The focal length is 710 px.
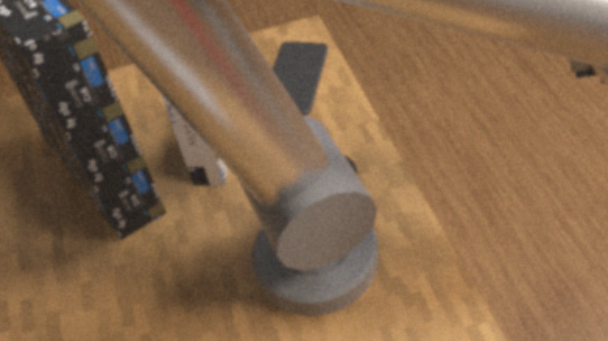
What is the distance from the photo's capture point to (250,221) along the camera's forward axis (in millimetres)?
860

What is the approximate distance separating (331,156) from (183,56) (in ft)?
0.740

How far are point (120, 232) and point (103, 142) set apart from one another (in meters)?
0.137

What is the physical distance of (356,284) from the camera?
0.749 m

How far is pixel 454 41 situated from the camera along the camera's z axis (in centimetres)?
197.1

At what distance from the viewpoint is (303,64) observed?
102.2 centimetres

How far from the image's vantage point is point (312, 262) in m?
0.702

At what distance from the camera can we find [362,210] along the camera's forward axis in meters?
0.679

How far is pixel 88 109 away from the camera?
2.385 feet

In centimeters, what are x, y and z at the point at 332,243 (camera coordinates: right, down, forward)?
(2.9, 7.1, 69.5)

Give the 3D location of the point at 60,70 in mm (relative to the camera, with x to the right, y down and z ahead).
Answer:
(-220, -92, 683)

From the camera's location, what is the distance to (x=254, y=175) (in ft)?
2.027

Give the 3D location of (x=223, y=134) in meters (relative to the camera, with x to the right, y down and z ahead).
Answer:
(-0.061, -0.028, 0.568)

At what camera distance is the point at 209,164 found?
34.32 inches
